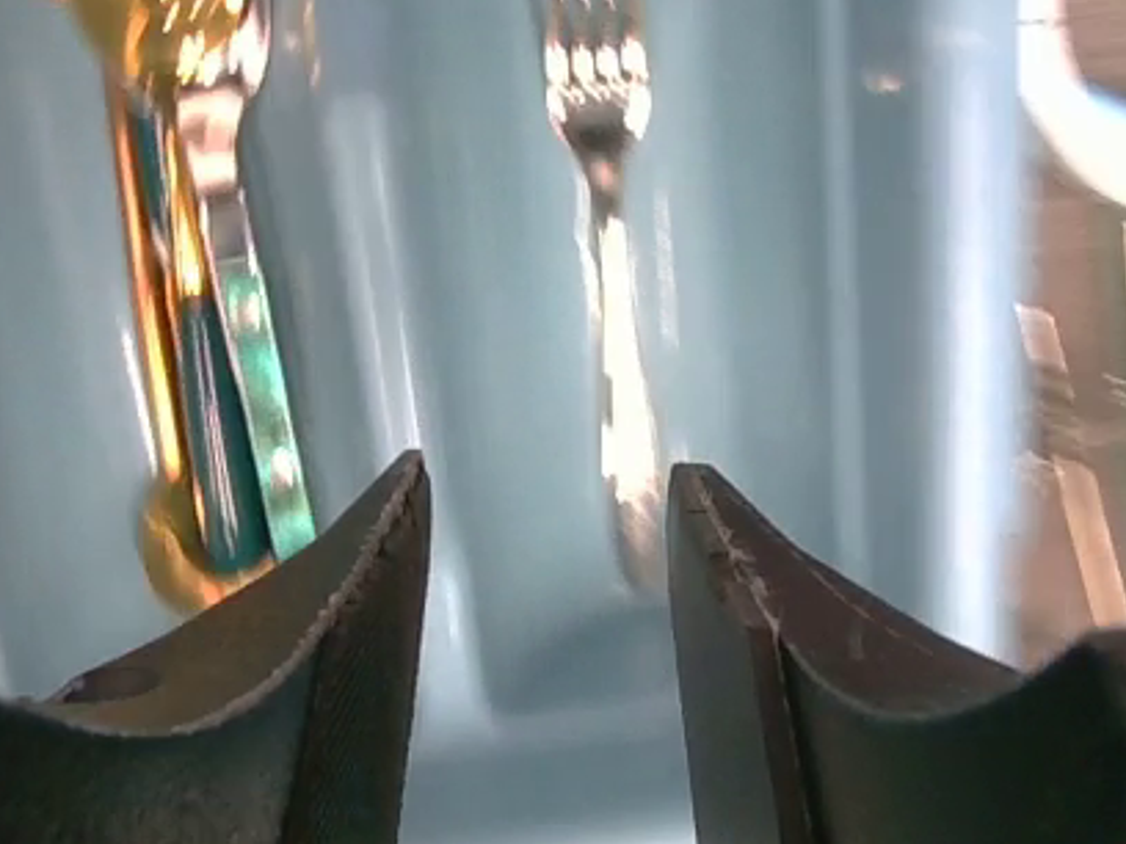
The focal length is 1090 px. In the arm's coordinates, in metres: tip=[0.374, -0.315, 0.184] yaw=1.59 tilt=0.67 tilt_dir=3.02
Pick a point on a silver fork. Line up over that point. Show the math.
Silver fork: at (594, 48)
Spot straight below the gripper: (499, 283)
Gap right in the picture ≈ 0.027 m
Gap up in the picture ≈ 0.066 m
Picture right, in the arm's axes = (cos(yaw), sin(yaw)) = (cos(1.59), sin(1.59)) = (-0.019, 1.000)
Picture up, in the arm's axes = (-sin(yaw), cos(yaw)) = (-1.000, -0.019)
Move = gap right × picture right + gap up × picture up = 0.027 × (-0.019, 1.000) + 0.066 × (-1.000, -0.019) = (-0.067, 0.026) m
Goal = tip + move = (0.374, -0.315) + (-0.067, 0.026) = (0.307, -0.289) m
Length of the move = √((-0.067)² + 0.026²) = 0.072 m
Lined up to begin with (within 0.02 m)? 0.072 ≥ 0.02, so no
